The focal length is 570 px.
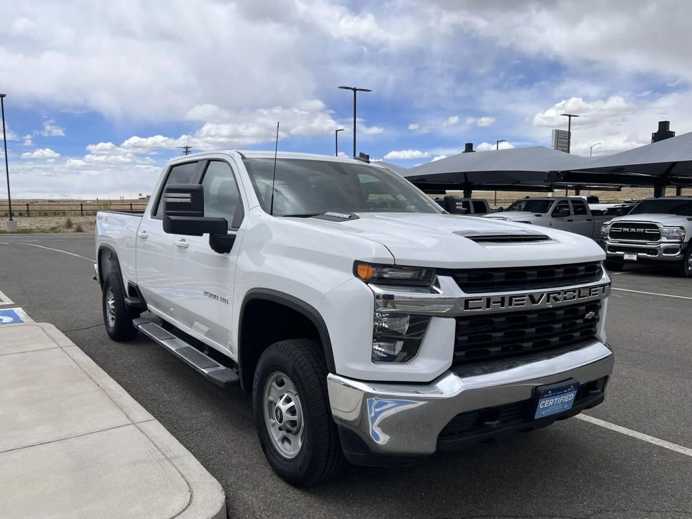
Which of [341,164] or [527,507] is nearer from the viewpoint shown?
[527,507]

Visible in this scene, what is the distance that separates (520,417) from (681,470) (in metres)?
1.43

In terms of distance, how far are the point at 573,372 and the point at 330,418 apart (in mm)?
1266

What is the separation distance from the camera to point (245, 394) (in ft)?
15.3

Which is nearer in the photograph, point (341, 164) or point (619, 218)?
point (341, 164)

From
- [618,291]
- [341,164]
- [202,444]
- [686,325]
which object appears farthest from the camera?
[618,291]

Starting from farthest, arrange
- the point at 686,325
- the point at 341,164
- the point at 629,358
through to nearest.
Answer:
1. the point at 686,325
2. the point at 629,358
3. the point at 341,164

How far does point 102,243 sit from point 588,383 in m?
5.43

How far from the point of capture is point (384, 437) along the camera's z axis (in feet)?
8.46

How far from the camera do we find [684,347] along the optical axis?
6418 millimetres

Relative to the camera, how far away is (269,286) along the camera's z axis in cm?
320

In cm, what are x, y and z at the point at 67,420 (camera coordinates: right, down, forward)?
(-186, 108, 382)

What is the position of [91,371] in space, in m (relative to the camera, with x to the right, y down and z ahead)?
(-2.14, 0.94, 4.80)

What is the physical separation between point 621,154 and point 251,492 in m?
21.2

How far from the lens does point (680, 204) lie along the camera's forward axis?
14.2 m

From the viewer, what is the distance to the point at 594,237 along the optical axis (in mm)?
18609

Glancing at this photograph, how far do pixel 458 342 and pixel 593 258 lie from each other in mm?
1091

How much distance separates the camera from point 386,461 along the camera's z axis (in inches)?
106

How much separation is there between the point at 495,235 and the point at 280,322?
1.39 metres

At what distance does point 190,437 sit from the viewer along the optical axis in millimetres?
3846

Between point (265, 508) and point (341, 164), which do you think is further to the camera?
point (341, 164)

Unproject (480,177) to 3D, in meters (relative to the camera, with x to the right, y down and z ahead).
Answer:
(6.45, -3.92, 27.47)

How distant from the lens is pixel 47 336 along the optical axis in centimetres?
604
